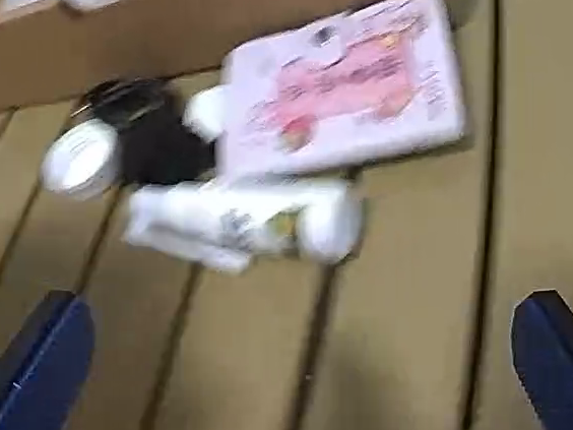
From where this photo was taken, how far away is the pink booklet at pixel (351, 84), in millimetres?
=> 262 millimetres
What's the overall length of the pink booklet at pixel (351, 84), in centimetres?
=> 10.5 centimetres
